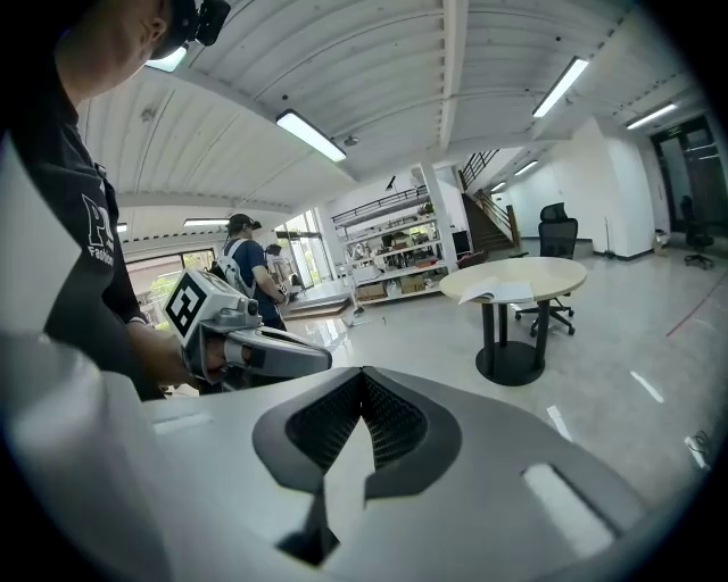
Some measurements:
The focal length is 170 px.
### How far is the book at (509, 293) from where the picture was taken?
0.65 m

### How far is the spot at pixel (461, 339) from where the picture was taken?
1.64 m

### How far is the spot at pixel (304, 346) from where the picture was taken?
0.17 m

